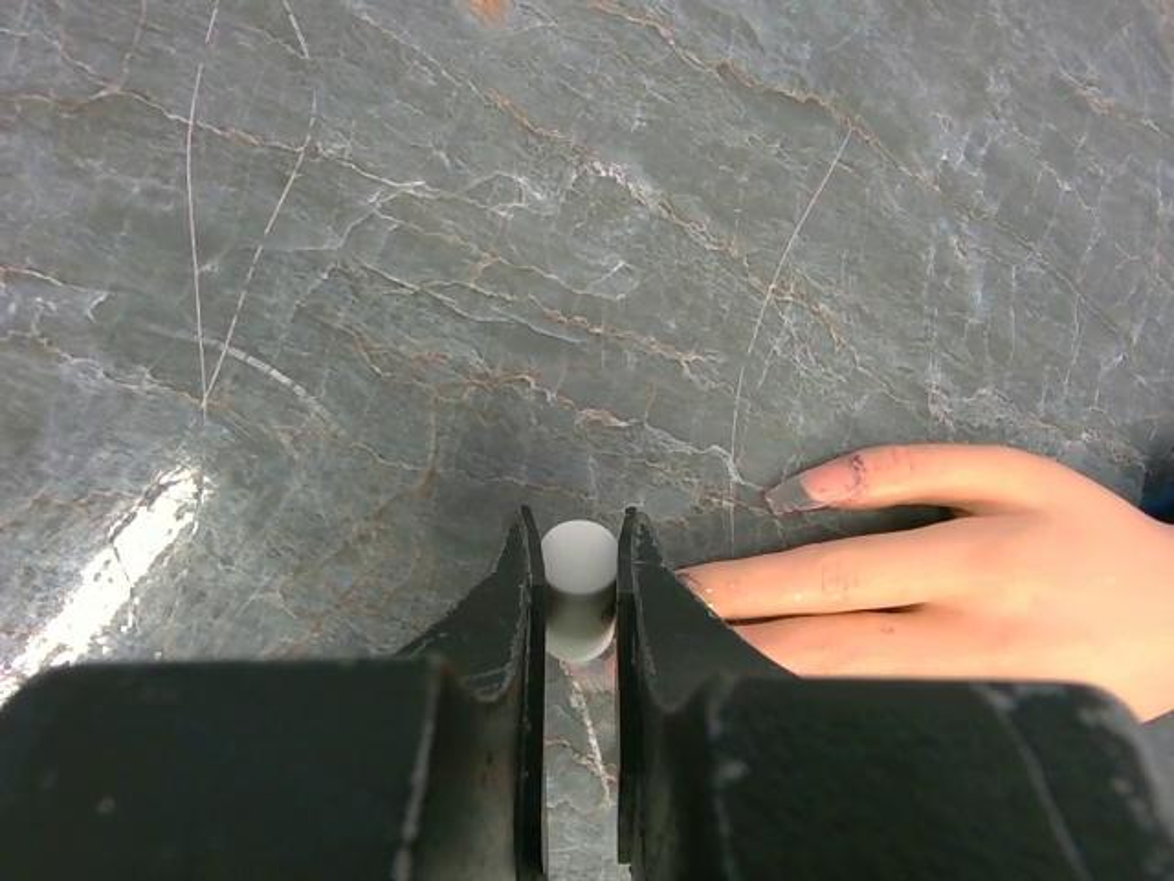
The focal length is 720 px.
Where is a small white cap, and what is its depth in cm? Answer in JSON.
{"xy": [576, 584], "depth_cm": 12.6}
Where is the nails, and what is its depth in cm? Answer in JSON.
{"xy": [817, 489], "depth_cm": 18.7}
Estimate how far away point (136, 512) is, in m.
0.142
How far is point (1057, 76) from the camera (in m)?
0.253
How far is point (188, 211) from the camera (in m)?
0.151
